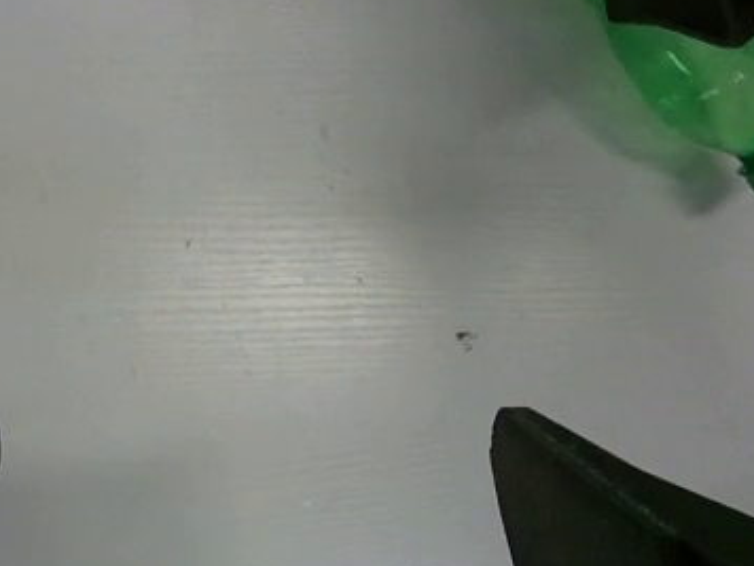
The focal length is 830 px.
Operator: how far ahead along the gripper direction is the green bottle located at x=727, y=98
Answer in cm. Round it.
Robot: Estimated 21 centimeters.
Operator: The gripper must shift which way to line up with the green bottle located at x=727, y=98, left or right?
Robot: Right, no doubt.
